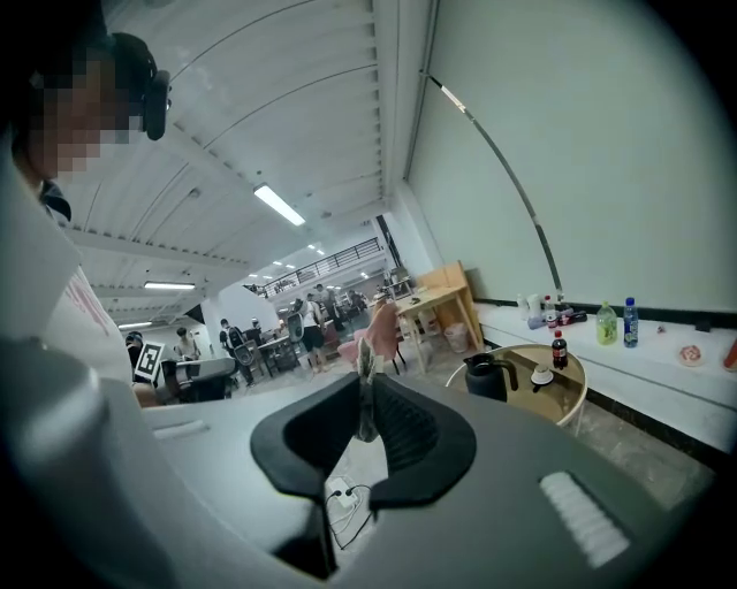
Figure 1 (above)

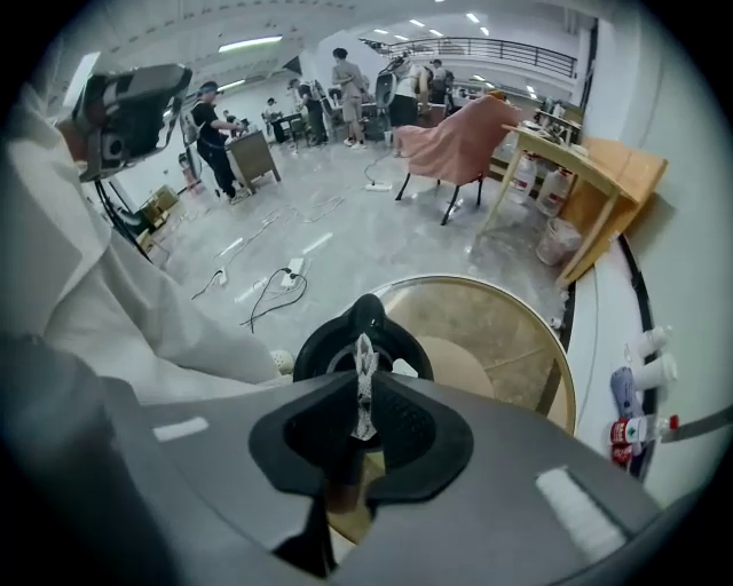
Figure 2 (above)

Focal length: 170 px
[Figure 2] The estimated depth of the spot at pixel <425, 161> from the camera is 1.0 m.
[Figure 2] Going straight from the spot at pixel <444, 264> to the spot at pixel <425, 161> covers 0.8 m.
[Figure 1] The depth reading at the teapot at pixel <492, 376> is 0.5 m.
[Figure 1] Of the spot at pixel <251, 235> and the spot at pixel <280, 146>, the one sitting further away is the spot at pixel <251, 235>.
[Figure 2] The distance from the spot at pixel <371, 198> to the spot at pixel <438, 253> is 0.9 m.
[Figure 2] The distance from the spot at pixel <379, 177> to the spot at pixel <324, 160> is 1.3 m.
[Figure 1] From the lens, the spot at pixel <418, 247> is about 2.9 m away.
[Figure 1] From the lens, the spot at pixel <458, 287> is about 1.8 m away.
